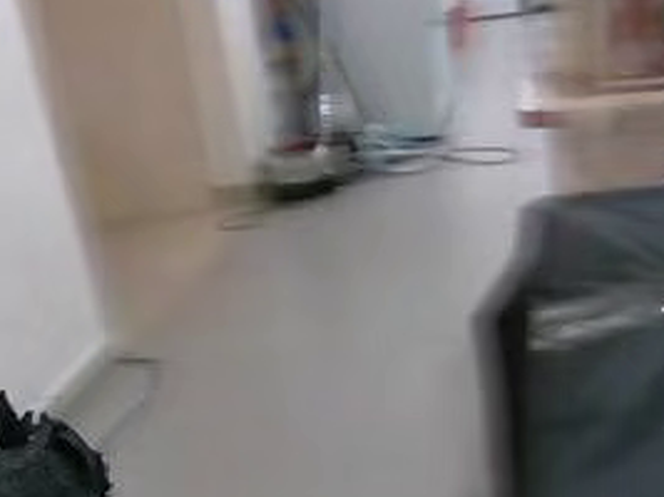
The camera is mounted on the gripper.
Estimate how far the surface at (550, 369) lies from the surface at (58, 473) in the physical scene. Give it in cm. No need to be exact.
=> 41cm
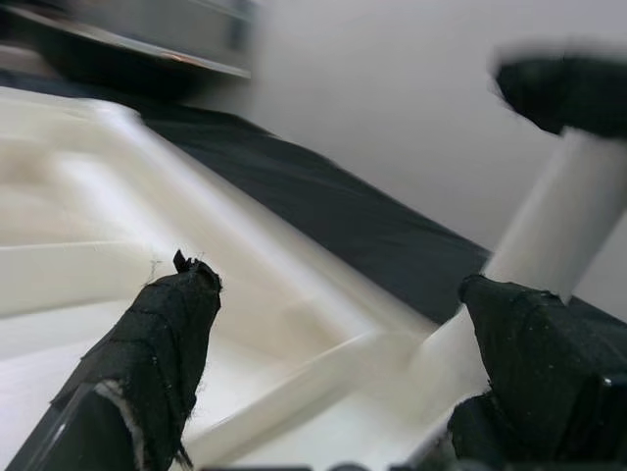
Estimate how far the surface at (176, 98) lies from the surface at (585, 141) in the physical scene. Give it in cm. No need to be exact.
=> 81cm
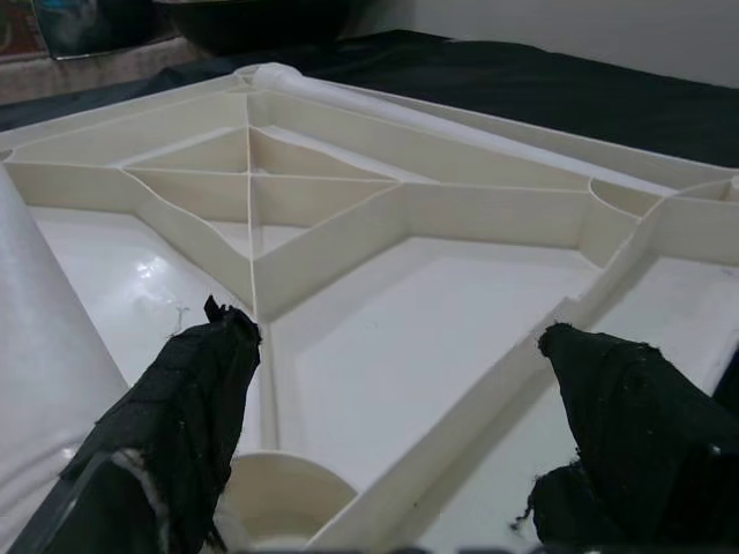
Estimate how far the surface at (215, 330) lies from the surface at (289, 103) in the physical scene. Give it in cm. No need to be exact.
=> 39cm
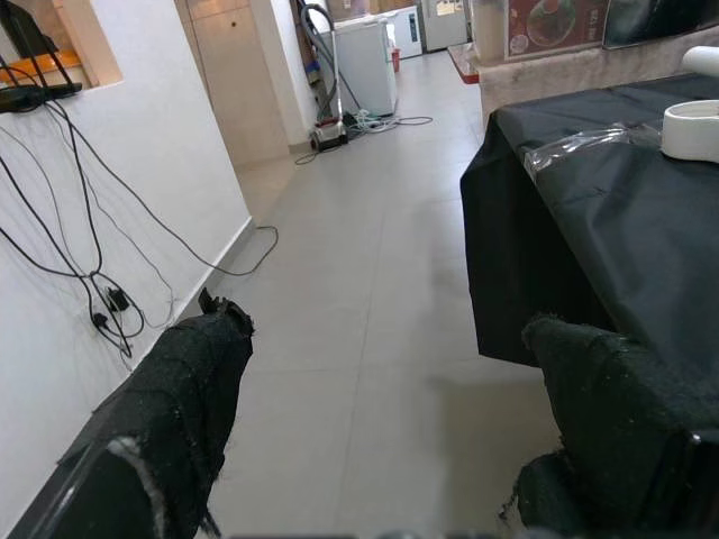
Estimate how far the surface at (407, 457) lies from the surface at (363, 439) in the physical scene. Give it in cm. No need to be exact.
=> 11cm
